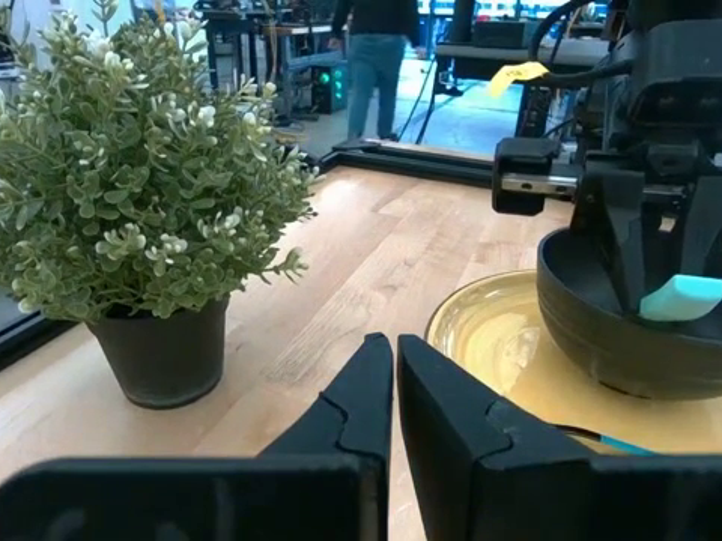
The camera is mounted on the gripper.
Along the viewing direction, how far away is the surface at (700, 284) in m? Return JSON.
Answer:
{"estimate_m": 0.197}
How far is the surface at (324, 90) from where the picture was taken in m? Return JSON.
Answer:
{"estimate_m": 4.533}
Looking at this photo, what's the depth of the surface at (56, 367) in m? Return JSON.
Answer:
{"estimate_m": 0.324}
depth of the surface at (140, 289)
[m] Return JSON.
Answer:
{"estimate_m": 0.214}
